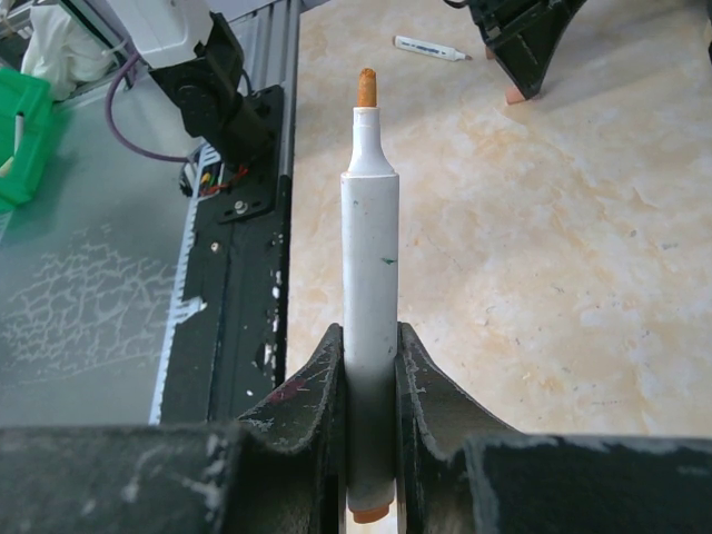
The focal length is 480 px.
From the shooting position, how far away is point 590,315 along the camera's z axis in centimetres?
32.5

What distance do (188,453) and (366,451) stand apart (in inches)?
3.36

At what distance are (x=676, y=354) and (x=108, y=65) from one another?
0.92 metres

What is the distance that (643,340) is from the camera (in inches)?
11.90

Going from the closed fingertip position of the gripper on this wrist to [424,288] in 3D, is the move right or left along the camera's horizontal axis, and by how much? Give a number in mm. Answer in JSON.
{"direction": "right", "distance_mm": 50}

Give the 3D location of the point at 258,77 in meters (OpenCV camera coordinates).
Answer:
(-0.128, -0.251, 0.647)

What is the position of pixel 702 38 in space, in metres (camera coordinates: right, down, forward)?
(0.298, -0.197, 0.391)

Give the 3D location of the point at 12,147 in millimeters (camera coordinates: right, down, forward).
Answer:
(-521, -182, 763)

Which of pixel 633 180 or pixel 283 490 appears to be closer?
pixel 283 490

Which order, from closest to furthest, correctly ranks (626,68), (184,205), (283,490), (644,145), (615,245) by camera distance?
(283,490) < (615,245) < (644,145) < (626,68) < (184,205)

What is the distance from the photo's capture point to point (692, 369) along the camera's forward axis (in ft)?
0.93

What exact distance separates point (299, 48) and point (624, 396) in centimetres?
56.9

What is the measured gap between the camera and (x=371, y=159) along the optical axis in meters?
0.10

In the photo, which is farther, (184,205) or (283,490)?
(184,205)

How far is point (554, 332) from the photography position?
12.98 inches

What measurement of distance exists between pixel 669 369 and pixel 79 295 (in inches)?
23.06

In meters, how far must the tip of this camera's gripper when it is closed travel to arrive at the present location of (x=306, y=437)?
0.08

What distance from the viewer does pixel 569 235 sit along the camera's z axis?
35.9cm

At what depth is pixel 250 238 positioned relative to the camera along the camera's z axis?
1.638 ft

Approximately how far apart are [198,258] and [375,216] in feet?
1.47

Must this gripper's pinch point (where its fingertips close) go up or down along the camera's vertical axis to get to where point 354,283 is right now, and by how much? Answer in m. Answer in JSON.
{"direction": "up", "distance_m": 0.018}

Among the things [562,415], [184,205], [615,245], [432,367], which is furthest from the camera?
[184,205]

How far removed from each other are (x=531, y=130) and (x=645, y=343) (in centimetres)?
21.3

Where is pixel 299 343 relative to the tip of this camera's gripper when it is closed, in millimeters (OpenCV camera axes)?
(-54, 44, 269)

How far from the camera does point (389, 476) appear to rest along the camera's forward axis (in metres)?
0.11

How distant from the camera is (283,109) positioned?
587 millimetres

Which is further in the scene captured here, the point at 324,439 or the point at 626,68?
the point at 626,68
